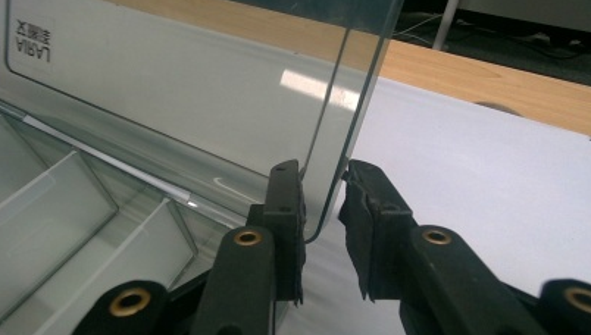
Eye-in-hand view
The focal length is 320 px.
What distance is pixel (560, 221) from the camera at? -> Somewhere near 151 mm.
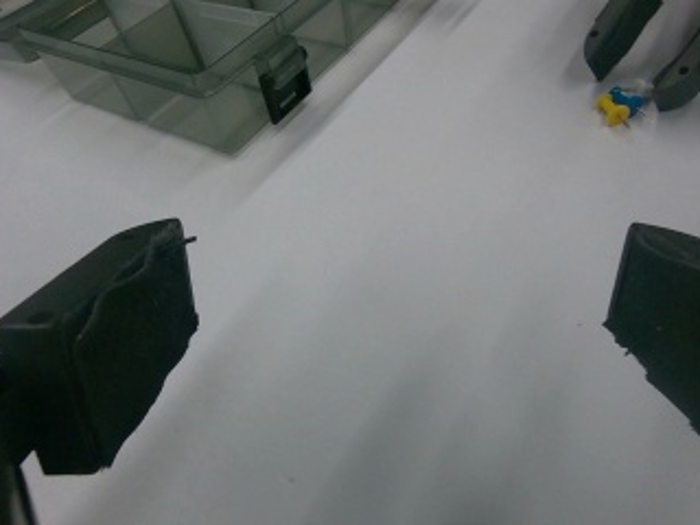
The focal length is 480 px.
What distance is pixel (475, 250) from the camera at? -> Somewhere near 167 mm.
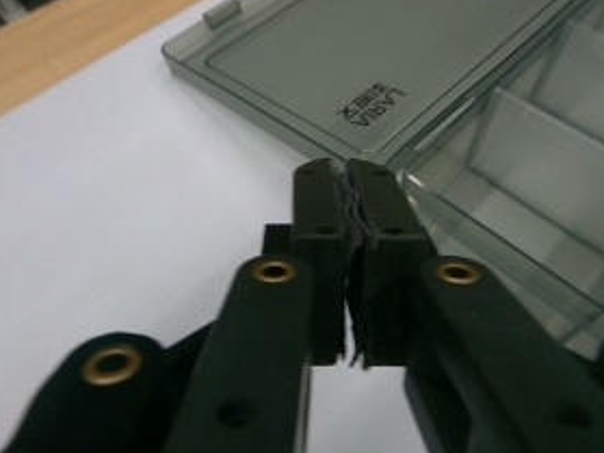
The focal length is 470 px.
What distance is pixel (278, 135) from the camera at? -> Somewhere near 203 mm.
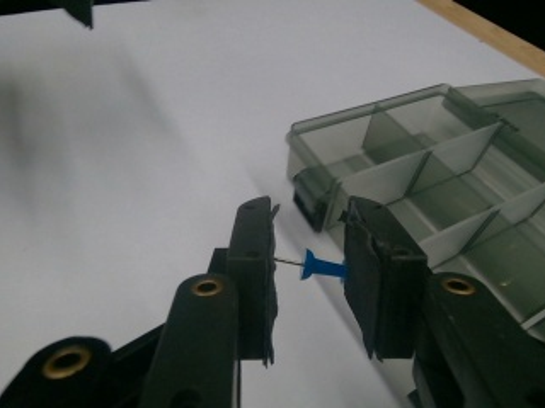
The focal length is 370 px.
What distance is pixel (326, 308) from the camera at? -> Somewhere near 188 mm.
